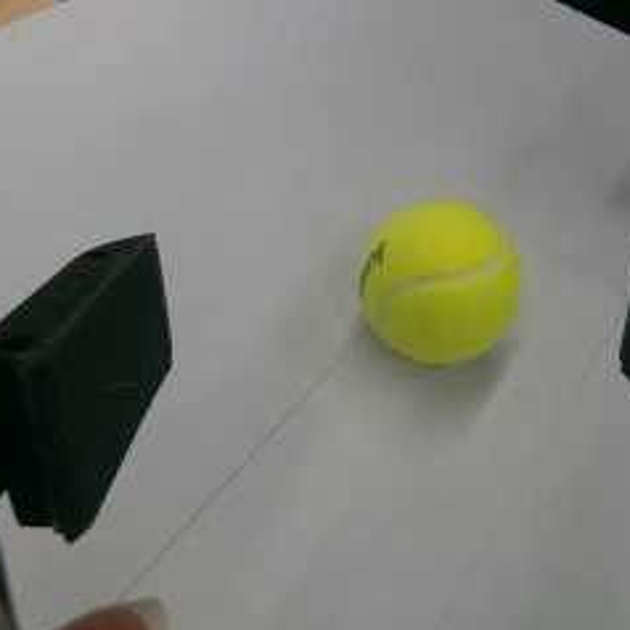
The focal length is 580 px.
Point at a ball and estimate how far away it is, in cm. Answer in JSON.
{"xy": [440, 281], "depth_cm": 20.9}
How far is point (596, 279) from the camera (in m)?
0.299
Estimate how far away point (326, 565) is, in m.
0.203
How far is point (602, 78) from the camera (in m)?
0.412
